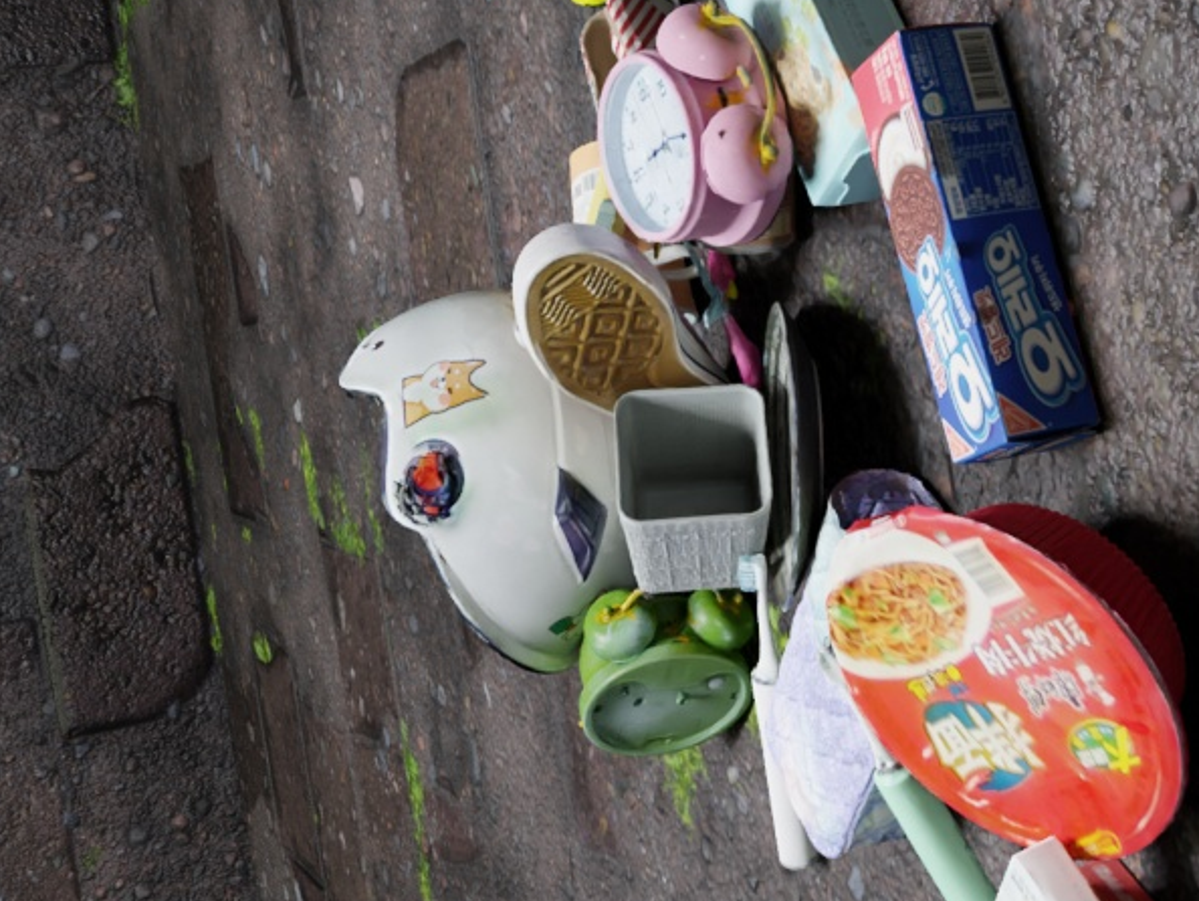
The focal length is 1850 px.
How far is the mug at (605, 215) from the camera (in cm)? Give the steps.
Edge pixels: (568, 159), (694, 314)
Actual span across the view ≈ 13.2 cm
Span in the image = √((694 - 568)² + (314 - 159)²) = 200 px
Depth = focal length × actual span / span in the image = 1850 × 13.2 / 200 = 122.1 cm
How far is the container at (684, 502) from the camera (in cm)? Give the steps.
Edge pixels: (693, 387), (693, 591)
Actual span across the view ≈ 12.5 cm
Span in the image = 591 - 387 = 204 px
Depth = focal length × actual span / span in the image = 1850 × 12.5 / 204 = 113.4 cm
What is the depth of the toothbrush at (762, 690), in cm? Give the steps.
Edge pixels: (747, 557), (798, 870)
Actual span across the view ≈ 19.7 cm
Span in the image = √((798 - 747)² + (870 - 557)²) = 317 px
Depth = focal length × actual span / span in the image = 1850 × 19.7 / 317 = 115.0 cm
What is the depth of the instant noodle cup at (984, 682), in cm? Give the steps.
Edge pixels: (834, 661), (1183, 661)
Actual span across the view ≈ 16.1 cm
Span in the image = 1183 - 834 = 349 px
Depth = focal length × actual span / span in the image = 1850 × 16.1 / 349 = 85.3 cm
